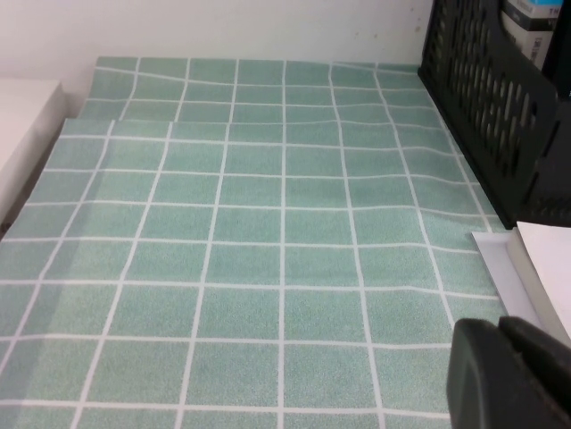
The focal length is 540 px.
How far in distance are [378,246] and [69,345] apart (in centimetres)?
19.6

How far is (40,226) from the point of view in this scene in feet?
1.18

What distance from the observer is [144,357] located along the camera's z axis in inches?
11.28

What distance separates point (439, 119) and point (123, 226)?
0.29 meters

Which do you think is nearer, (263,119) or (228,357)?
(228,357)

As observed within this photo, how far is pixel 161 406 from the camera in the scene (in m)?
0.27

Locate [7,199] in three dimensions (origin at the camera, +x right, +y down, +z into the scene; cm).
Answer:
(-20.3, -1.4, 39.7)

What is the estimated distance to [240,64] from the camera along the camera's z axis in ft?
1.83

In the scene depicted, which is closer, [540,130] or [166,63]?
[540,130]

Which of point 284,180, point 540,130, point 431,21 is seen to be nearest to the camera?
point 540,130

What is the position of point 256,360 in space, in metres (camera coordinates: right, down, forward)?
(-0.017, 0.075, 0.289)

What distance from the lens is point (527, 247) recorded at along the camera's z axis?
0.34m

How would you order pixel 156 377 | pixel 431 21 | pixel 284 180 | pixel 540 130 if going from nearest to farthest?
pixel 156 377 < pixel 540 130 < pixel 284 180 < pixel 431 21

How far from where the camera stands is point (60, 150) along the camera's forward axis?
42.6cm

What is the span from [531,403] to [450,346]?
9.12 inches

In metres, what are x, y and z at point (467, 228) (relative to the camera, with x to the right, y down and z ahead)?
(0.125, 0.006, 0.379)

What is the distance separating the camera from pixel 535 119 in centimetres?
34.3

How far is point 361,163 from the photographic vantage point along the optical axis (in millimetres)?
435

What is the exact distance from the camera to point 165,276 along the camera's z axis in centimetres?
33.1

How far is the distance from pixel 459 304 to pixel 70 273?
234mm

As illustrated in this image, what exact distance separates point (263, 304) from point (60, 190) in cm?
17.8

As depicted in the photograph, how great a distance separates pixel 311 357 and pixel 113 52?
40.1cm
